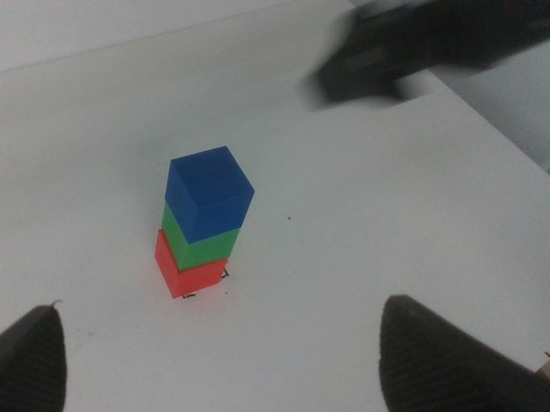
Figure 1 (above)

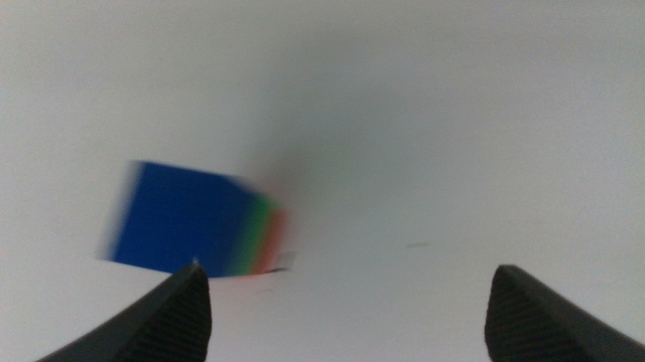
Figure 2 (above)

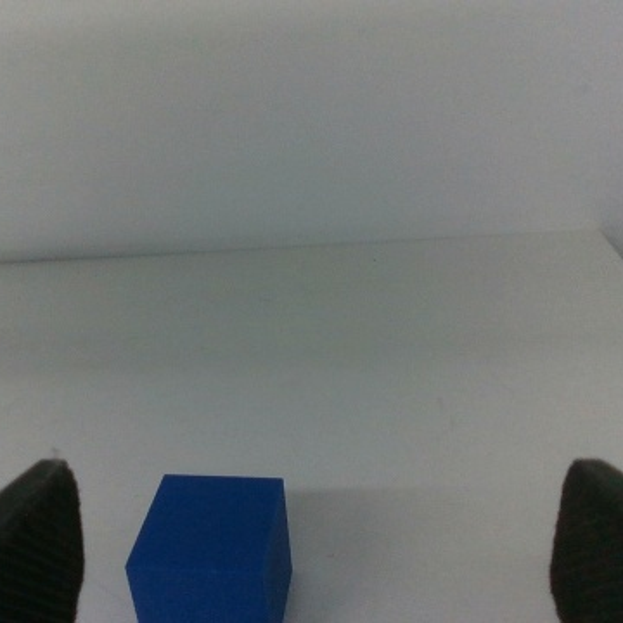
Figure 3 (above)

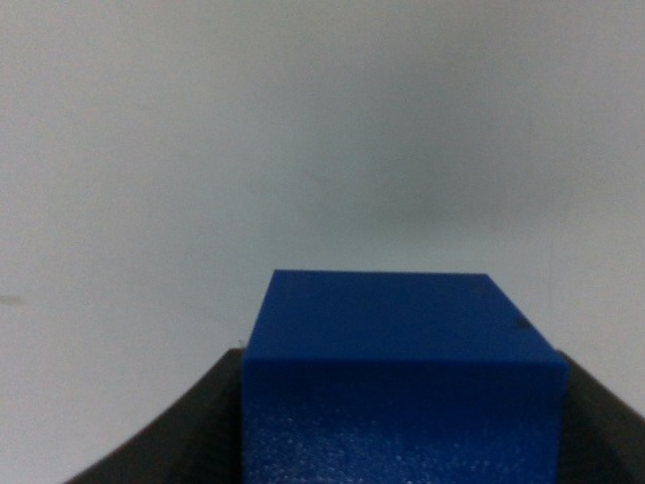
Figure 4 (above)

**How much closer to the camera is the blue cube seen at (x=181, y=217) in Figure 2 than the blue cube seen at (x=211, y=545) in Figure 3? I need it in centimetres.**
4.4cm

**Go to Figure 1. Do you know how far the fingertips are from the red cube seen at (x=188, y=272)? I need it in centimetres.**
33.9cm

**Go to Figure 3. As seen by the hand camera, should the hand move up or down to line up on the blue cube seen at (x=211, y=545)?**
down

